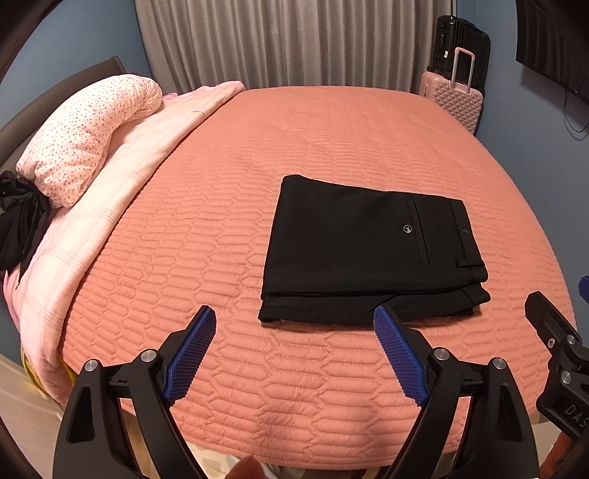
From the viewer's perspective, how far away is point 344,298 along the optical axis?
233 mm

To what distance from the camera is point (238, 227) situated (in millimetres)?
337

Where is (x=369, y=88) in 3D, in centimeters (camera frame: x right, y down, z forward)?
(30.5, -62.4, 70.2)

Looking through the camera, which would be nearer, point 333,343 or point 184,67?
point 333,343

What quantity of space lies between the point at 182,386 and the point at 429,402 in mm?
88

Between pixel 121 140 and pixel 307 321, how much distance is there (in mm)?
797

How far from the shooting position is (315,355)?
0.218 meters

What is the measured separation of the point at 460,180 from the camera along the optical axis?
1.156 feet

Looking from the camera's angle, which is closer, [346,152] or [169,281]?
[169,281]

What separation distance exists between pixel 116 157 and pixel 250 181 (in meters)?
0.480

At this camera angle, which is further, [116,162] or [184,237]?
[116,162]

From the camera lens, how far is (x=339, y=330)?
232 millimetres

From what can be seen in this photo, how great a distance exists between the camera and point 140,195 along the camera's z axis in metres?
0.417

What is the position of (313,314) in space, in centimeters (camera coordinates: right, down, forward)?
(2.1, 7.4, 22.9)

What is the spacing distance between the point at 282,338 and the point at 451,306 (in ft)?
0.654

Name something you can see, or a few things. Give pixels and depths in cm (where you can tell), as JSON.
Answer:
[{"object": "black pants", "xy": [372, 251], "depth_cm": 26.2}, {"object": "dotted pillow", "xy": [85, 136]}, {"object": "bed", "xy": [258, 147], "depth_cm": 47.0}]

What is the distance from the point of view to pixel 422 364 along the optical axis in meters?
0.065

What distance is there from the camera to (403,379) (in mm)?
71
